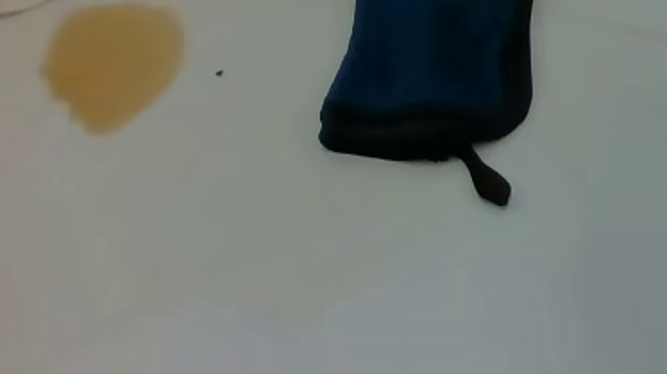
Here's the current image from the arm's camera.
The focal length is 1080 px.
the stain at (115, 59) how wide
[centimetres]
Roughly 7.9 centimetres
